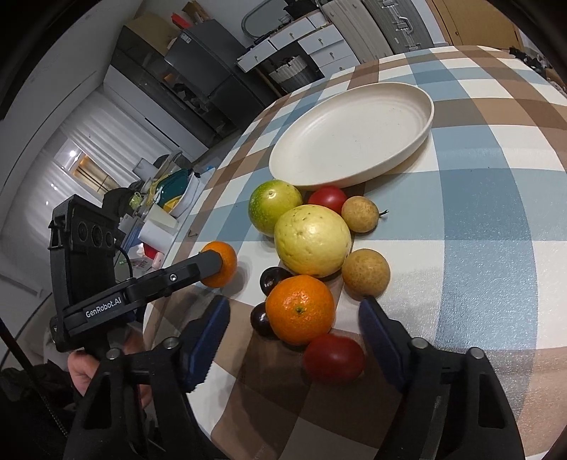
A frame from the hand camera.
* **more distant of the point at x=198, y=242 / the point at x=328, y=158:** point at x=198, y=242
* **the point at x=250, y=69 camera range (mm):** 1508
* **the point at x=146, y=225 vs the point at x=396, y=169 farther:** point at x=146, y=225
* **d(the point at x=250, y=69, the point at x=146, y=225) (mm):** 1835
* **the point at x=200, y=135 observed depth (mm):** 2492
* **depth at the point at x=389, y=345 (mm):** 72
